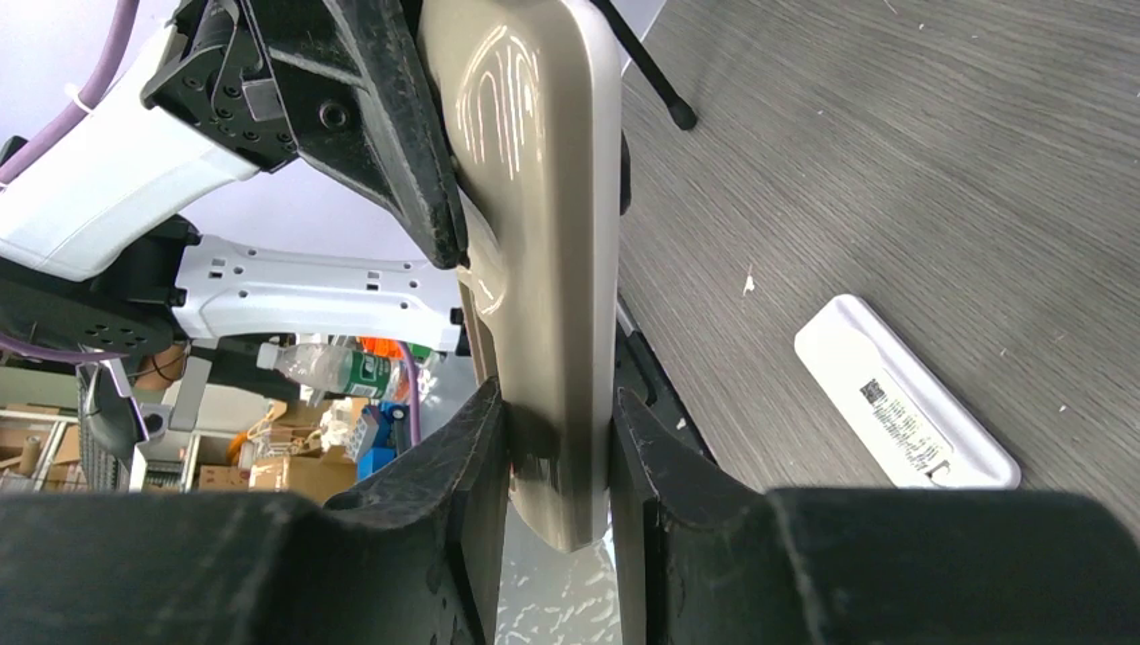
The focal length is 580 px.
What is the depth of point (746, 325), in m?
0.413
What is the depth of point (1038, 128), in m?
0.290
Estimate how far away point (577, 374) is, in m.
0.105
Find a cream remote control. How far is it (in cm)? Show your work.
Position in the image: (932, 446)
Edges: (867, 446), (936, 381)
Apparent size = sqrt((936 - 867)^2 + (446 - 381)^2) = 95 px
True size: about 4.8 cm
Depth = focal length * true size / apparent size = 580 * 4.8 / 95 = 29.3 cm
